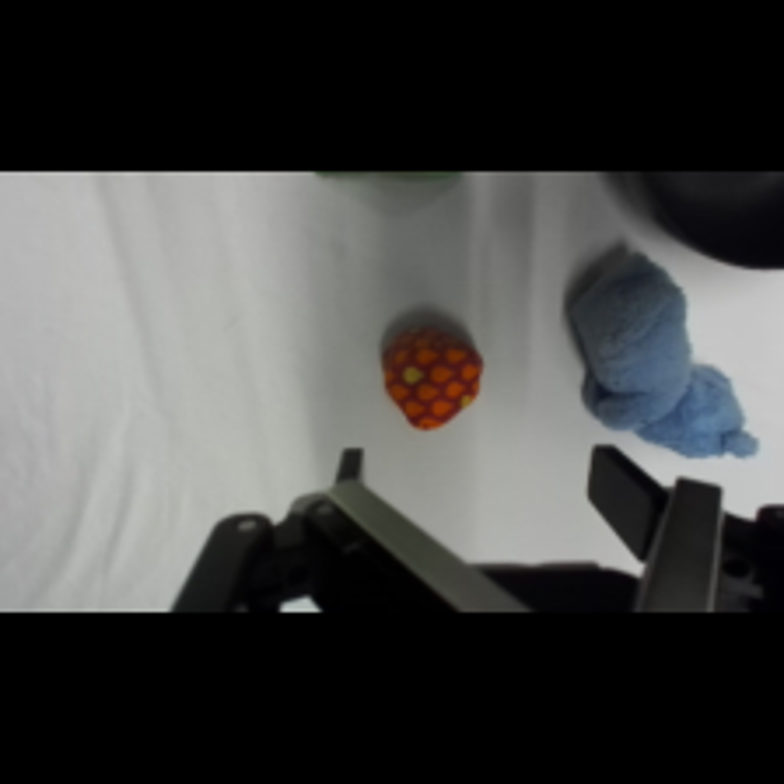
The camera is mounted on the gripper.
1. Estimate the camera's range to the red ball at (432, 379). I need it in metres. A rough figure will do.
0.28 m
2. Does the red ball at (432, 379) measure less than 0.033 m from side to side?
no
